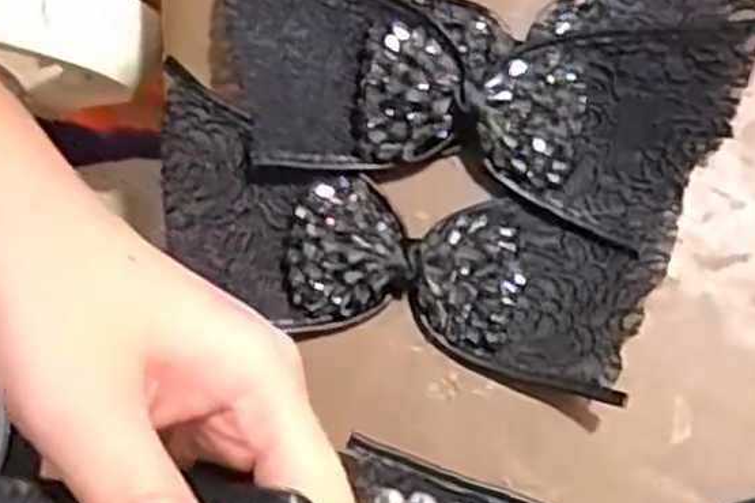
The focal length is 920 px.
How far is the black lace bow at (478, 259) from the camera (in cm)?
35.2
